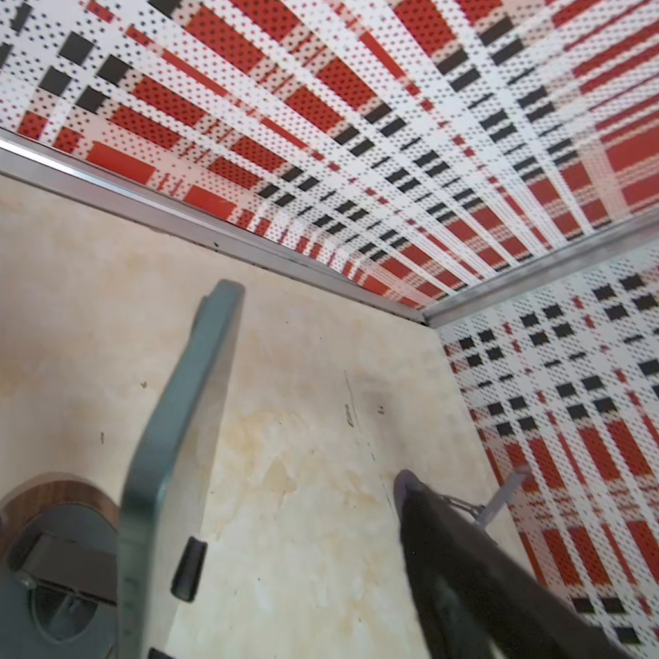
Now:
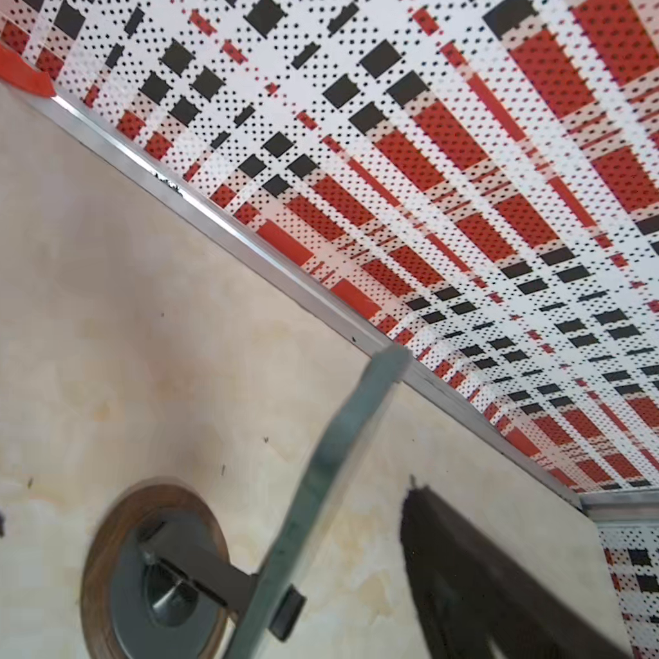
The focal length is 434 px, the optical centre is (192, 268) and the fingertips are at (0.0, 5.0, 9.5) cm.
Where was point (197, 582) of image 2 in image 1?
[84, 592]
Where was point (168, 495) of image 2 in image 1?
[39, 498]
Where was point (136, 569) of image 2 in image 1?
[19, 597]
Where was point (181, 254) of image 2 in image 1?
out of view
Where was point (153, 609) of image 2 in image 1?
[47, 628]
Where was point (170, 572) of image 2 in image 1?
[54, 589]
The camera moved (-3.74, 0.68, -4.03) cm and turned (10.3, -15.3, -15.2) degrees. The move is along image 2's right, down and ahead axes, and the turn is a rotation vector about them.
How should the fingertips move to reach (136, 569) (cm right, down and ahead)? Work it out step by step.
In image 1: (19, 597)
Lens distortion: small
Corrected for the turn = (19, 597) rotated by (-10.3, 15.3, 15.2) degrees = (34, 648)
Parallax in x = 34 - 136 = -102 px
Pixels from centre = 34 - 192 = -158 px
Depth = (focal length × move right - pixels from centre × move ahead) / parallax = (434 × (-3.74) - (-158) × (-4.03)) / (-102) = (-1623.16 - 636.74) / (-102) = -2259.9 / (-102) = 22.2 cm
Right of the camera ≈ -2.9 cm
Down from the camera ≈ 14.5 cm
Offset = (right, down, depth) - fingertips = (-2.9, 14.5, 22.2) - (0.0, 5.0, 9.5) = (-2.9, 9.5, 12.7) cm
Between the fingers? no
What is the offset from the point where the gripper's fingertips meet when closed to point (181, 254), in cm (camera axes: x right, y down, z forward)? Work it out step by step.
In image 1: out of view, so can't triangulate
Estimated depth ≈ 35.2 cm
Right of the camera = (x - centre x) × depth / focal length = (181 - 192) × 35.2 / 434 = -0.9 cm
Down from the camera = (y - centre y) × depth / focal length = (254 - 268) × 35.2 / 434 = -1.1 cm
Offset = (right, down, depth) - fingertips = (-0.9, -1.1, 35.2) - (0.0, 5.0, 9.5) = (-0.9, -6.1, 25.7) cm
Between the fingers? no
